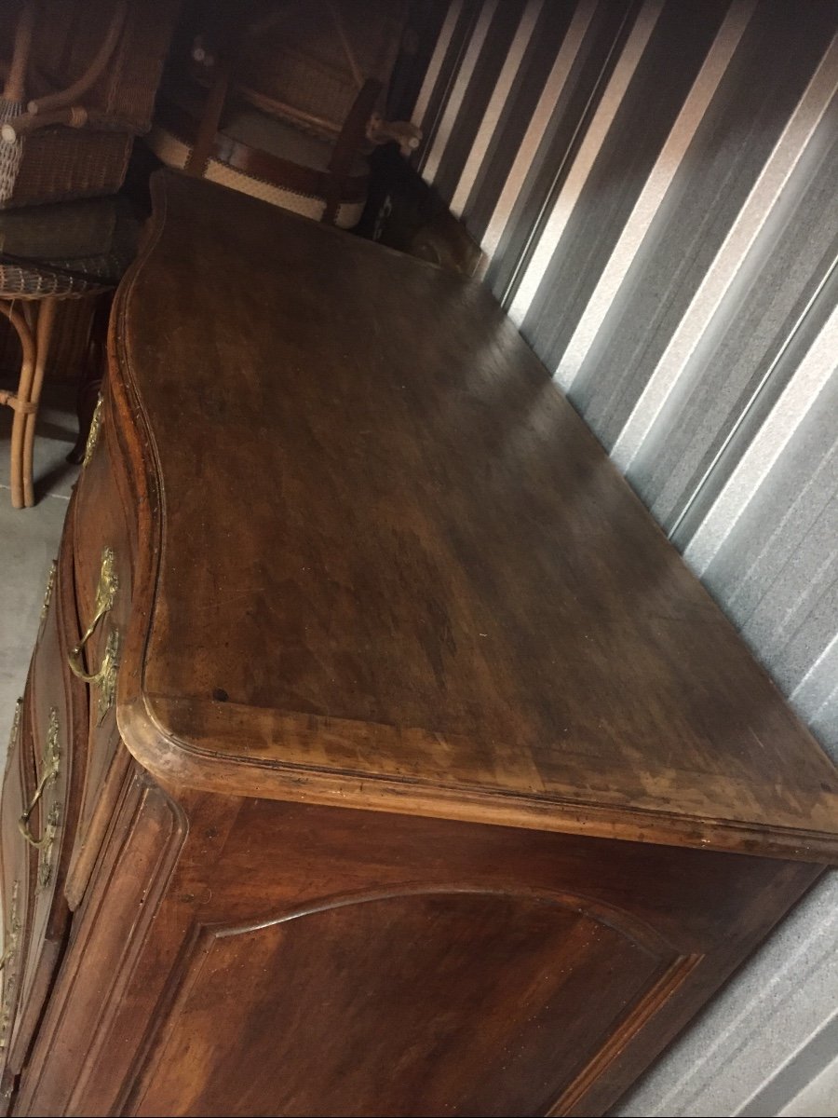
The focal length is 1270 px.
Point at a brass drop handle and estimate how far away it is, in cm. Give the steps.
Position in the image: (41, 784)
Opposite edges: (35, 846), (54, 706)
Span in pixels = √((54 - 35)² + (846 - 706)²) = 141 px
Physical span ≈ 12.0 cm
Depth = focal length × physical span / span in pixels = 1270 × 12.0 / 141 = 108.1 cm
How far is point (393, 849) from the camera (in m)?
0.86
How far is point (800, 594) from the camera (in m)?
1.05
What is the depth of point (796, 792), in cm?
92.3
